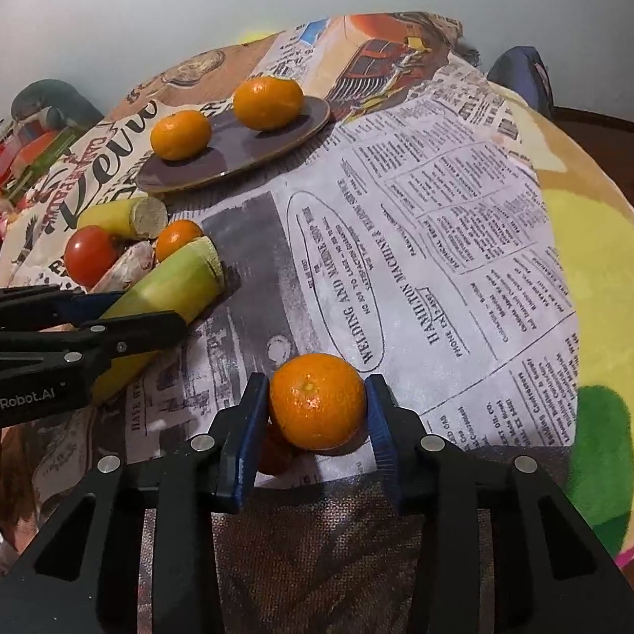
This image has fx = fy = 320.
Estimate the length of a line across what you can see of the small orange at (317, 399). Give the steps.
Actual size ≈ 3.5 cm
Edges: (314, 353), (322, 450)
Apparent size = √((322 - 314)² + (450 - 353)²) = 97 px
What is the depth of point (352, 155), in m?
0.210
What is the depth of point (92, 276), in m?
0.200
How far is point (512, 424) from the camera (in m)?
0.101
